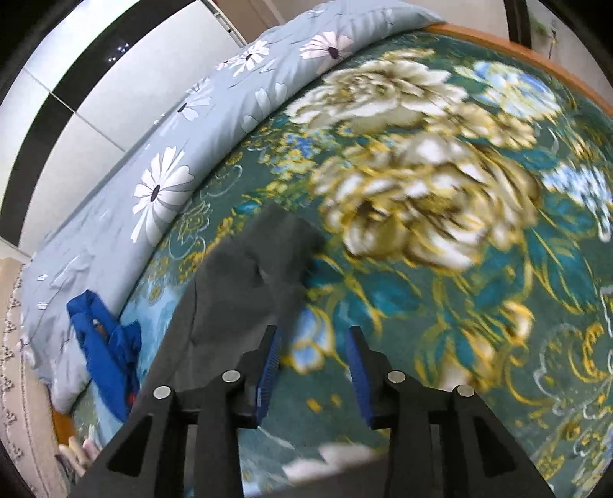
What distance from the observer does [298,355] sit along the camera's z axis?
0.642 ft

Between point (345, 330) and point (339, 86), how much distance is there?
0.39 metres

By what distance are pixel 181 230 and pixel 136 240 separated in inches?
4.22

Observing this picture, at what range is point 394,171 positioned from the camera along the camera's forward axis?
217mm

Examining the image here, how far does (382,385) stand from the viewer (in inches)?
2.82

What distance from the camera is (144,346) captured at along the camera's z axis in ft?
1.02

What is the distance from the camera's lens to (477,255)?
6.14 inches

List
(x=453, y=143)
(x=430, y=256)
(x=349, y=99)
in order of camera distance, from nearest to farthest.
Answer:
(x=430, y=256) < (x=453, y=143) < (x=349, y=99)

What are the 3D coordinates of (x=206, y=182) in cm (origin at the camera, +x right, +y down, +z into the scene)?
(-18.4, -15.3, 36.8)

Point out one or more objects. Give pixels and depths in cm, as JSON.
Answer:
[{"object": "teal floral blanket", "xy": [441, 199], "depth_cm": 18.6}, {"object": "pale blue daisy-print quilt", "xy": [161, 199], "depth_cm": 34.1}]

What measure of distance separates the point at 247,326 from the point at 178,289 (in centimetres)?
16.9

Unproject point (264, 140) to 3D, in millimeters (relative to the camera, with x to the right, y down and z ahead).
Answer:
(-74, -209, 337)

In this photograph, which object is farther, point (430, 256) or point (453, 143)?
point (453, 143)

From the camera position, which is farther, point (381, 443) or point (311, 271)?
point (311, 271)

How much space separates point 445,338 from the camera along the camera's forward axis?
0.15m

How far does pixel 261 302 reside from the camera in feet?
0.66

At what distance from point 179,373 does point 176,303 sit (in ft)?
0.36

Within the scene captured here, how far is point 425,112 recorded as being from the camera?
227 mm
